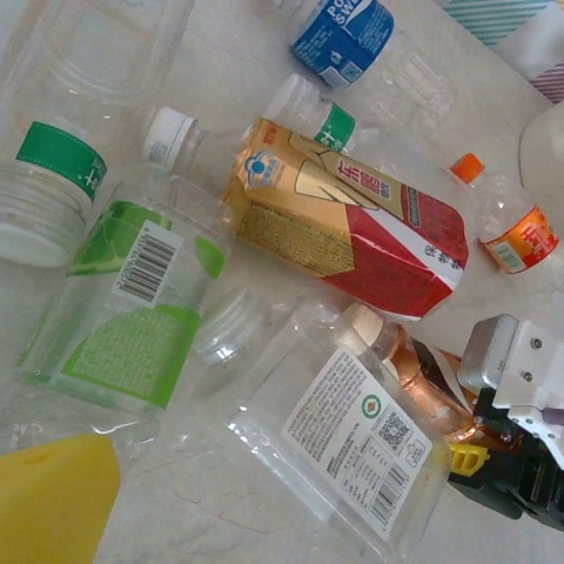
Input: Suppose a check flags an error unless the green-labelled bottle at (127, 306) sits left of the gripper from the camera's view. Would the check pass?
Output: yes
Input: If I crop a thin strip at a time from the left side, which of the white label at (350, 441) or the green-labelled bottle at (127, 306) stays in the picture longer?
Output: the white label
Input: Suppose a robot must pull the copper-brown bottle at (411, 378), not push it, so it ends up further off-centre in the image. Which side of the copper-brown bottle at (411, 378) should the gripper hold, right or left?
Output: right
